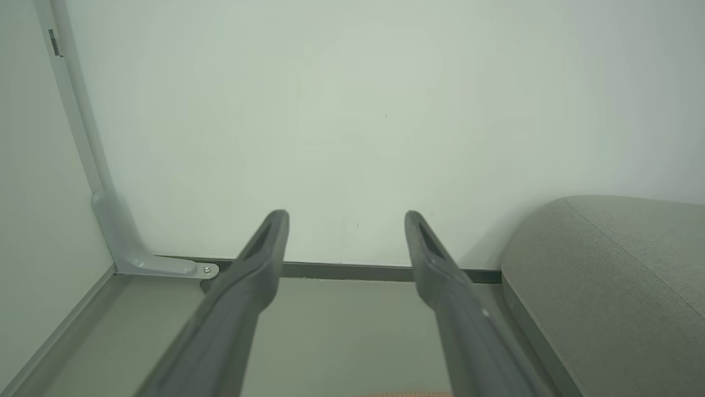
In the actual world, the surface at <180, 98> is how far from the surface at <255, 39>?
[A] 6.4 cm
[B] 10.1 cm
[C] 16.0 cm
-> [C]
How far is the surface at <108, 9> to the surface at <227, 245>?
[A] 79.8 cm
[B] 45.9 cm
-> [B]
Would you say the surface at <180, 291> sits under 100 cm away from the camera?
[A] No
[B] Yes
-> [B]
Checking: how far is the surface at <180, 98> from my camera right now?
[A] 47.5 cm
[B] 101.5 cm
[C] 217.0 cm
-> [A]
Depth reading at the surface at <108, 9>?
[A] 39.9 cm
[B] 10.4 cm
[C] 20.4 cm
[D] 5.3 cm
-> [A]
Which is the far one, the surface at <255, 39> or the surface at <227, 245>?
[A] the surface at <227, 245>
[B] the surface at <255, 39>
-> [A]
